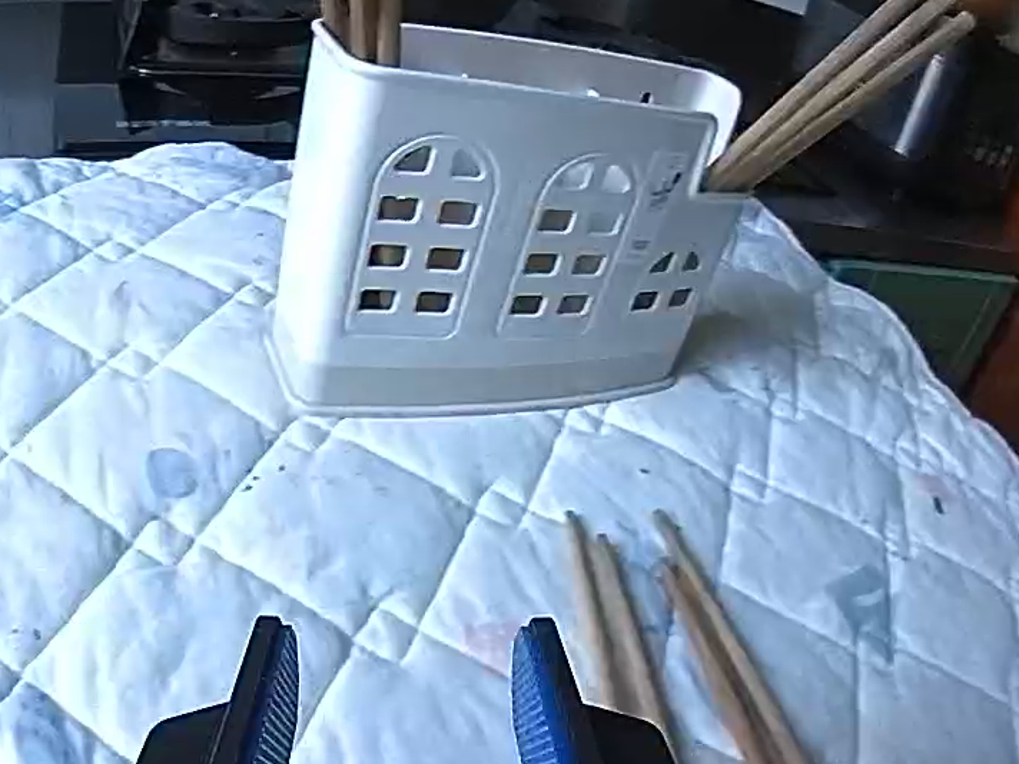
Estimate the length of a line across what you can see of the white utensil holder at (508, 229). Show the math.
Real span ~ 15.8 cm
Edge pixels: (492, 409), (539, 40)
Span in the image = sqrt((539 - 492)**2 + (409 - 40)**2) = 372 px
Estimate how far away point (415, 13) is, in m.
1.02
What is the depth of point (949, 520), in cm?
37.9
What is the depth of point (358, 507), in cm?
31.5
